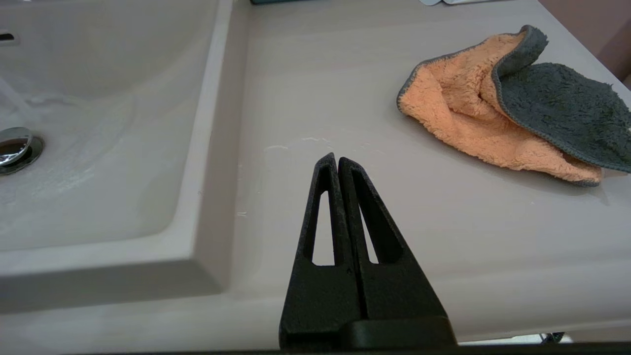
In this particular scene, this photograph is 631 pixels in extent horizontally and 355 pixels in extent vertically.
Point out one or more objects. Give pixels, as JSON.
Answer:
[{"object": "counter", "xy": [345, 98]}, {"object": "orange-tan towel", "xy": [473, 114]}]

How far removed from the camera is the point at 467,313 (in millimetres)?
198

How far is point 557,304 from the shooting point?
0.199 m

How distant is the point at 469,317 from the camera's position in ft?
0.649
